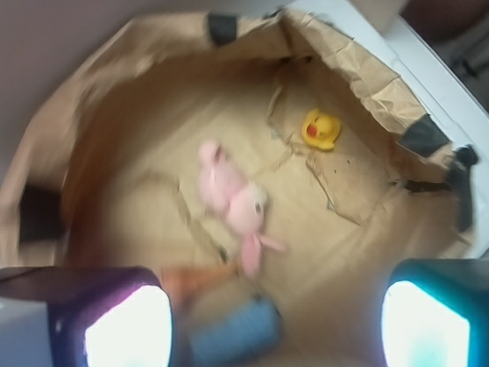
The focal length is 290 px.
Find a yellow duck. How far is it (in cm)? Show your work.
Location: (321, 126)
Edges: (313, 146), (328, 115)
Size in the image = sqrt((328 - 313)^2 + (146 - 115)^2) = 34 px
Actual size ≈ 2.8 cm
Distance = focal length * actual size / size in the image = 290 * 2.8 / 34 = 23.9 cm
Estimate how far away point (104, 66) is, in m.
0.184
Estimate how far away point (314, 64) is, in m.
0.247
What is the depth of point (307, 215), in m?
0.250
